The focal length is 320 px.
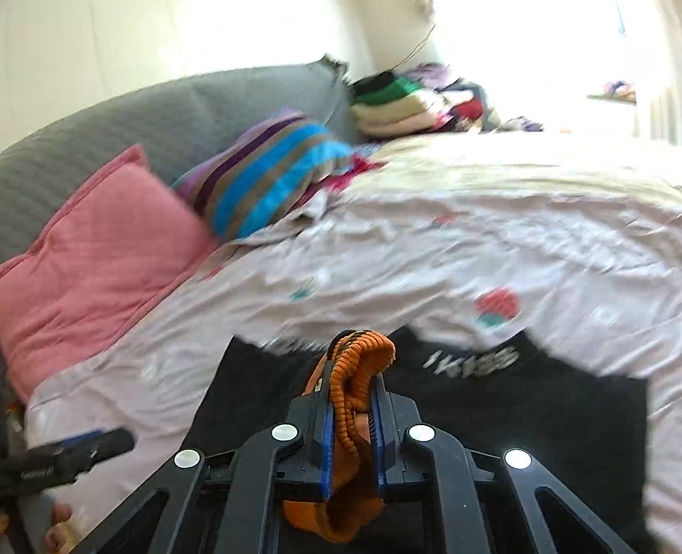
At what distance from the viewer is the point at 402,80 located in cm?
157.9

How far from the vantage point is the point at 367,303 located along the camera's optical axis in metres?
0.417

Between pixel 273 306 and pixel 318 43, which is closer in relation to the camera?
pixel 273 306

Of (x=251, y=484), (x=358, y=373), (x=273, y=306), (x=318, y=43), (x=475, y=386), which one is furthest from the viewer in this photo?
(x=318, y=43)

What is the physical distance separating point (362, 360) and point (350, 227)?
555mm

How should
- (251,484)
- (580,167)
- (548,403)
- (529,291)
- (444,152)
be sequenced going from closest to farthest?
(251,484)
(548,403)
(529,291)
(580,167)
(444,152)

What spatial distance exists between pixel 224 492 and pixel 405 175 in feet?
3.288

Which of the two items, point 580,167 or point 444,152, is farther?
point 444,152

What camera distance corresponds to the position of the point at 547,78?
5.712 ft

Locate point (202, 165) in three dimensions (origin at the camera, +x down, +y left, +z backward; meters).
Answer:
(-0.351, 0.432, -0.871)

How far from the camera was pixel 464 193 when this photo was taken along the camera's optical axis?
2.124ft

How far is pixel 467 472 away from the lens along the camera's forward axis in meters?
0.057

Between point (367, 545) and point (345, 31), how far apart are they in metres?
2.906

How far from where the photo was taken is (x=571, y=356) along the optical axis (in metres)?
0.259

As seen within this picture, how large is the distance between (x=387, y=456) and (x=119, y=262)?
30.43 inches

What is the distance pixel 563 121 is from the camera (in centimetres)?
182.3

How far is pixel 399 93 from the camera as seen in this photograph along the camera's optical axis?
5.183 ft

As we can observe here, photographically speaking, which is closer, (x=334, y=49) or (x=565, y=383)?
(x=565, y=383)

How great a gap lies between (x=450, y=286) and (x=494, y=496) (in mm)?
373

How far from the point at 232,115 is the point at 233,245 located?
687 millimetres

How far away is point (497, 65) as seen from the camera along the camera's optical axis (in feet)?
6.258

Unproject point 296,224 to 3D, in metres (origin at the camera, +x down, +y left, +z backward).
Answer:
(-0.126, 0.106, -0.739)

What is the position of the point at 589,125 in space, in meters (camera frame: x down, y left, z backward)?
(-1.247, -1.949, -1.700)
